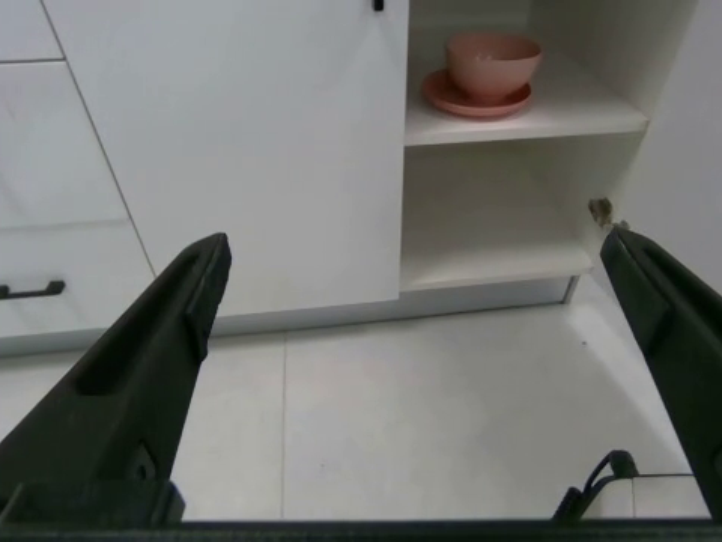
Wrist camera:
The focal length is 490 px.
direct distance the bowl at x=494, y=63–point x=253, y=475 (centimetres): 68.6
direct distance point x=69, y=199–point x=558, y=295 (centimetres): 84.0
direct distance point x=634, y=283–point x=510, y=487 (centimetres): 69.2
